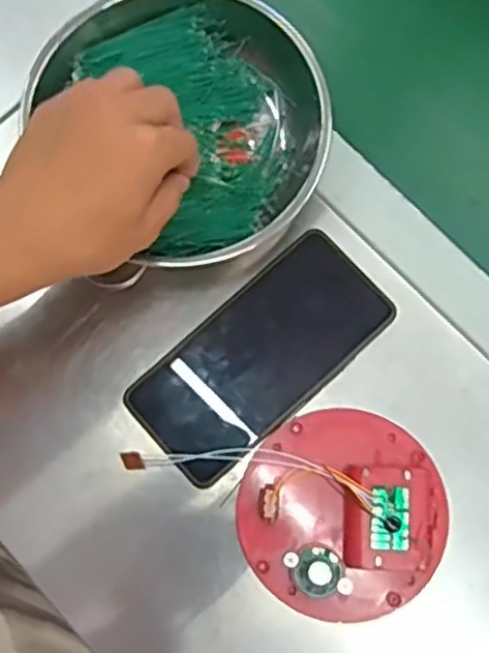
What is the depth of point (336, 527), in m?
0.402
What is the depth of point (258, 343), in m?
0.426
